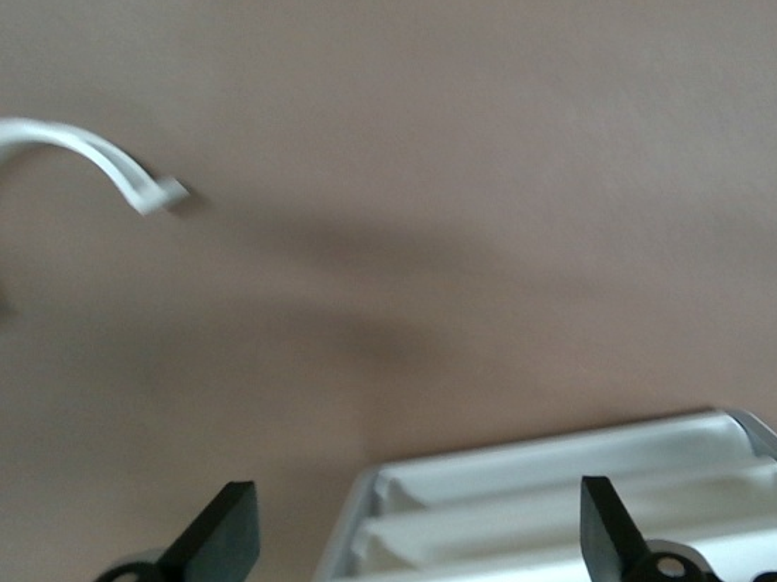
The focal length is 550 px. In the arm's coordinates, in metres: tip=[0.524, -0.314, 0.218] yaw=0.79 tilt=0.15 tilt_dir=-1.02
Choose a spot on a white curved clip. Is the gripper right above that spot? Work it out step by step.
White curved clip: at (146, 192)
Going straight down, the gripper lands at: (452, 298)
Error right in the picture ≈ -0.200 m
Error up in the picture ≈ 0.077 m
Picture right, in the arm's axes = (cos(yaw), sin(yaw)) = (cos(0.79), sin(0.79)) = (0.704, 0.710)
Picture up, in the arm's axes = (-sin(yaw), cos(yaw)) = (-0.710, 0.704)
Move = error right × picture right + error up × picture up = -0.200 × (0.704, 0.710) + 0.077 × (-0.710, 0.704) = (-0.195, -0.088) m
Goal = tip + move = (0.524, -0.314) + (-0.195, -0.088) = (0.329, -0.402) m
Length of the move = √((-0.195)² + (-0.088)²) = 0.214 m
Lined up (within 0.02 m)? 0.214 ≥ 0.02, so no
